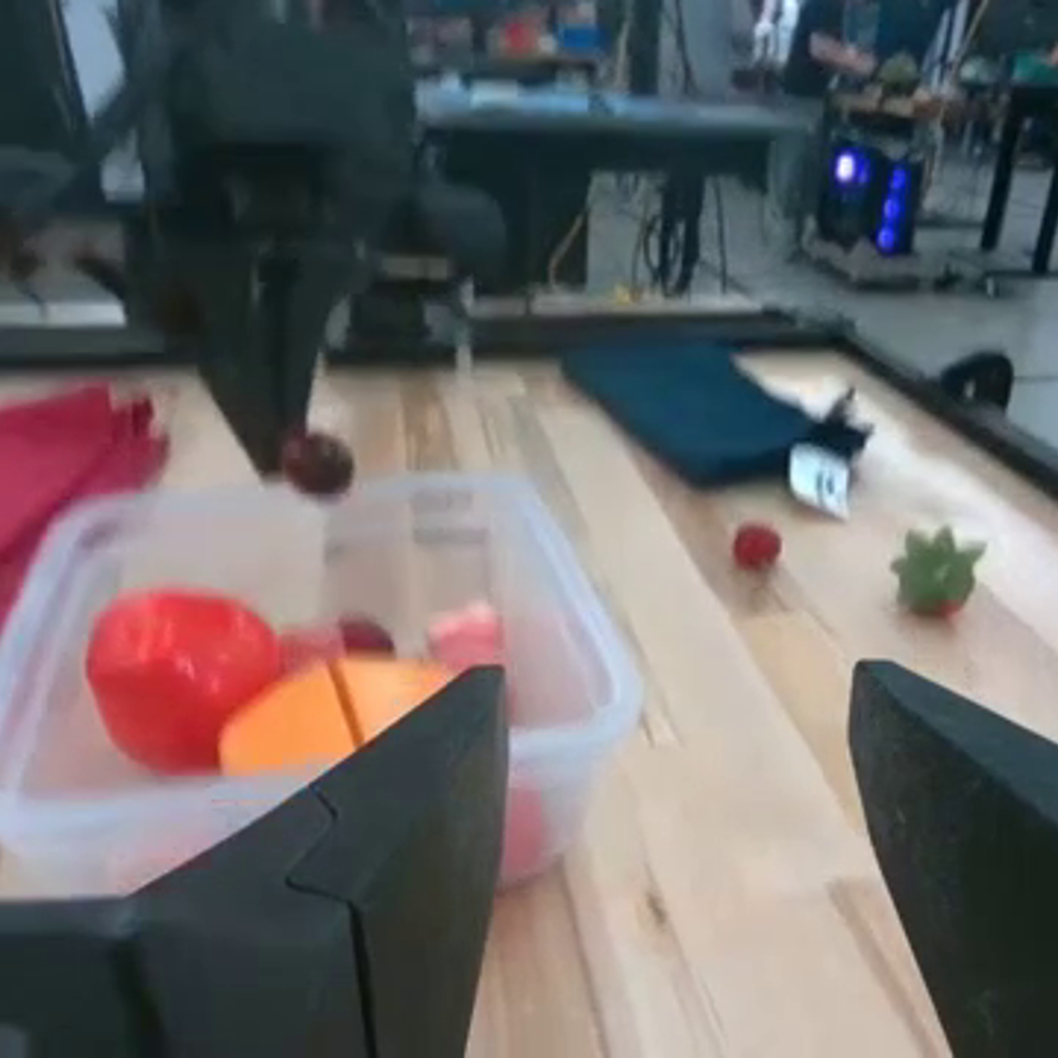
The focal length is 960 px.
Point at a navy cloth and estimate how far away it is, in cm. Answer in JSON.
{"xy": [689, 407], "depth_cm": 61.0}
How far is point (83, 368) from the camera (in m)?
0.67
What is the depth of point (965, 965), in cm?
8.1
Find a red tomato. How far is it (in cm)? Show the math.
Location: (186, 650)
Opposite edges: (122, 748), (219, 598)
Size in pixels = √((219 - 122)² + (748 - 598)²) = 179 px
Physical size ≈ 5.4 cm
Depth = focal length · physical size / size in pixels = 960 · 5.4 / 179 = 29.0 cm
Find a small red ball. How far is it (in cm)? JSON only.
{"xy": [753, 545], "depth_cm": 45.8}
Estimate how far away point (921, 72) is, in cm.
370.6
